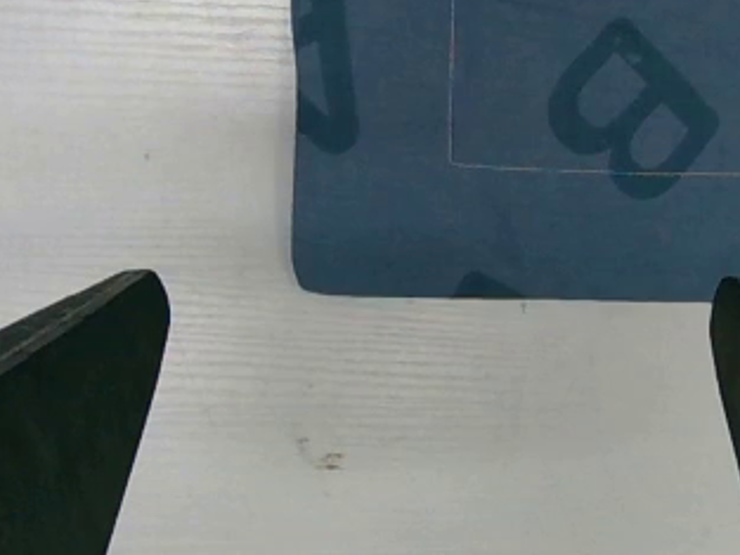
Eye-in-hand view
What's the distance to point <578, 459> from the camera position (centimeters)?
About 33.2 centimeters.
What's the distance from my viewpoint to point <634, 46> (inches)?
The camera is 11.7 inches from point <634, 46>.
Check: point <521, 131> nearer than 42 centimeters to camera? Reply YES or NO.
YES
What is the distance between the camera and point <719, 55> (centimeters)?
I'd estimate 30.0 centimeters.
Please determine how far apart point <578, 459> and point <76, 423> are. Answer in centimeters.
They're about 24.1 centimeters apart.
